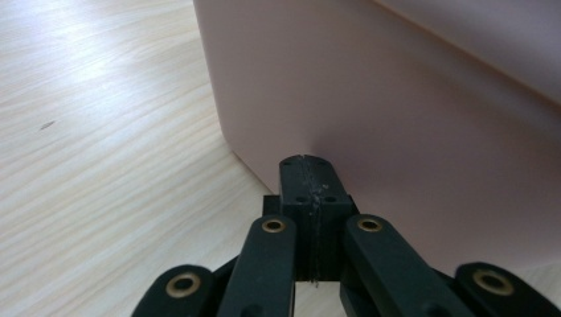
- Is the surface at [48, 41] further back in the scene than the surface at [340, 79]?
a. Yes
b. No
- a.
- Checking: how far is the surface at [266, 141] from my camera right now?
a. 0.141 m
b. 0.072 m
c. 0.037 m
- a.
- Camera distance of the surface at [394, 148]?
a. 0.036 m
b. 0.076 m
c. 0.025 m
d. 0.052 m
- b.
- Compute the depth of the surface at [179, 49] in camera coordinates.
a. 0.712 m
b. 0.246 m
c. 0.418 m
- b.
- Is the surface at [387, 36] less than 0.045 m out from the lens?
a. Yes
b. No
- b.
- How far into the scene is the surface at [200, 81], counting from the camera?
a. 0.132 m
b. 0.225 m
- b.
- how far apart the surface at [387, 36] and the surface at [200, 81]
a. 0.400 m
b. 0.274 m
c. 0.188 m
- c.
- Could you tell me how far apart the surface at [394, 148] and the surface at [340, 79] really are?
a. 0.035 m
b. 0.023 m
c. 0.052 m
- b.
